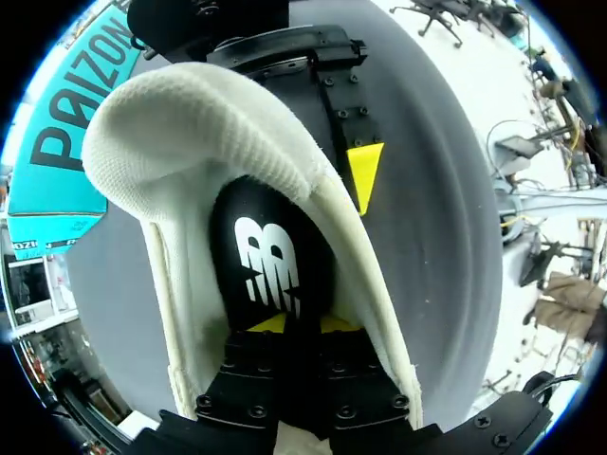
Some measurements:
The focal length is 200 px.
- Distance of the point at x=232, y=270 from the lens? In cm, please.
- Its depth is about 10.7 cm.
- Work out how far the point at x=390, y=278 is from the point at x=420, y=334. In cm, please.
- It comes to 6.0 cm.
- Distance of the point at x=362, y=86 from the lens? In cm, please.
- 12.3 cm or so.
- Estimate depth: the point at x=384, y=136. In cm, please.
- Its depth is about 12.4 cm.
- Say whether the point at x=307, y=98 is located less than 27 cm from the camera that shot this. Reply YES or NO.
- YES
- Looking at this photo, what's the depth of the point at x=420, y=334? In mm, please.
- The depth is 125 mm.
